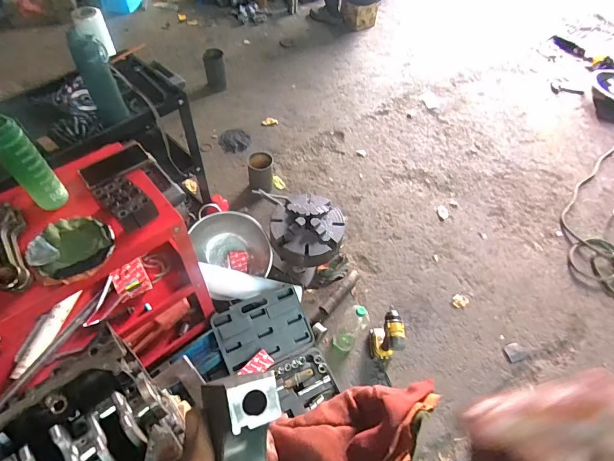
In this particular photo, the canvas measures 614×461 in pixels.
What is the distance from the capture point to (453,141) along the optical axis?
7.740 ft

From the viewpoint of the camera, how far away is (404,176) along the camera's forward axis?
7.004 ft

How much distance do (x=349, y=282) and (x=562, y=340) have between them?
3.046ft

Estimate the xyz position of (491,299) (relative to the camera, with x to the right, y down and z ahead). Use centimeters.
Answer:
(85.4, 32.0, 172.7)

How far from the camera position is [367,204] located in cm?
196.5

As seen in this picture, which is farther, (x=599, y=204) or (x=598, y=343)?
(x=599, y=204)

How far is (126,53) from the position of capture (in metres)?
1.306

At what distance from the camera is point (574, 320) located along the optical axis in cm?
167.2

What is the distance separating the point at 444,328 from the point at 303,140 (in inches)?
51.23

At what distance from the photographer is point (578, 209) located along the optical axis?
212.9 cm

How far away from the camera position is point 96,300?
109.9 cm

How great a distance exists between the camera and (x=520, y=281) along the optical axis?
179.4cm

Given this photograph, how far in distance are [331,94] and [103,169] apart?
1.797 metres

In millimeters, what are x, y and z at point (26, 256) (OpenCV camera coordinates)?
(-614, 57, 814)

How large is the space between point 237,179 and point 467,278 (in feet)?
4.187

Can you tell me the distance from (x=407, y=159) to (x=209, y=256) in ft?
4.257

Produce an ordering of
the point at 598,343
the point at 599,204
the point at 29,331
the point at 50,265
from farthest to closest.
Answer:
the point at 599,204 → the point at 598,343 → the point at 29,331 → the point at 50,265

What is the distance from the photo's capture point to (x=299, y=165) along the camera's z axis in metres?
2.107

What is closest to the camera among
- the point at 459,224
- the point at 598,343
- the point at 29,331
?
the point at 29,331

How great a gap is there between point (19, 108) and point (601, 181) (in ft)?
9.453

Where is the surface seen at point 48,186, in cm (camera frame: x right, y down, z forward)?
(-58.7, -9.9, 84.5)

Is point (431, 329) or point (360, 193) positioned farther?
point (360, 193)

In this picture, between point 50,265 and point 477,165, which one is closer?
point 50,265
